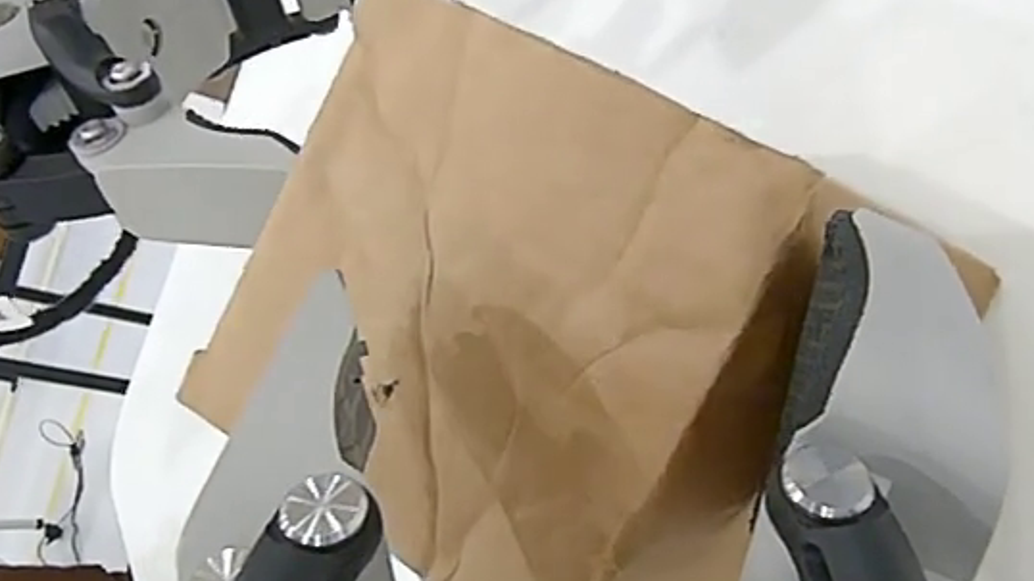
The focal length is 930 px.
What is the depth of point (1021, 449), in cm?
15.7
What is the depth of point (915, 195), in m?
0.186
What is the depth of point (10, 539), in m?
2.855
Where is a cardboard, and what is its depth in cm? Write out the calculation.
Pixel: (581, 276)
Edge pixels: (423, 575), (641, 85)
Size in pixels = √((641 - 423)² + (575 - 85)²) = 536 px
Physical size ≈ 7.7 cm
Distance = focal length × physical size / size in pixels = 930 × 7.7 / 536 = 13.4 cm
